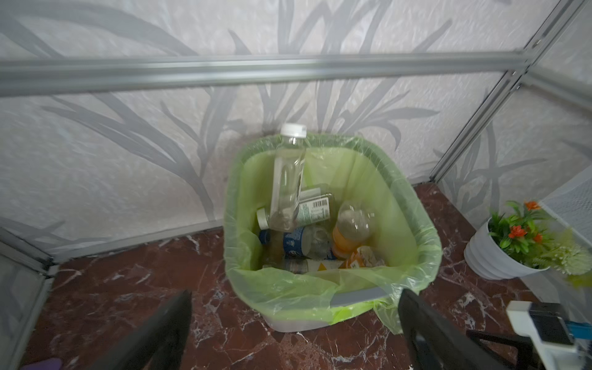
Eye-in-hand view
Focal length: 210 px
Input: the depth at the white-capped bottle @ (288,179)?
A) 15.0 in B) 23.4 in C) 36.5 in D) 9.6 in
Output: A) 15.0 in
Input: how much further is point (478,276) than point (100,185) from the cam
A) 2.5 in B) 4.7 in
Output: B) 4.7 in
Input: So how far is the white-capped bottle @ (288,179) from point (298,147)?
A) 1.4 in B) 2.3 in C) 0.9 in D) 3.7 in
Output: B) 2.3 in
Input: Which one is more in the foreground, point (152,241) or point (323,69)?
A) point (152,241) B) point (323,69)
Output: B) point (323,69)
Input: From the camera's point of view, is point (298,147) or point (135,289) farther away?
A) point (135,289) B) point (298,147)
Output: A) point (135,289)
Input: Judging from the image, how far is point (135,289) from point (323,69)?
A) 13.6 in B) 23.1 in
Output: B) 23.1 in
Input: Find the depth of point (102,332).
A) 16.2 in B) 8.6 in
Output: A) 16.2 in
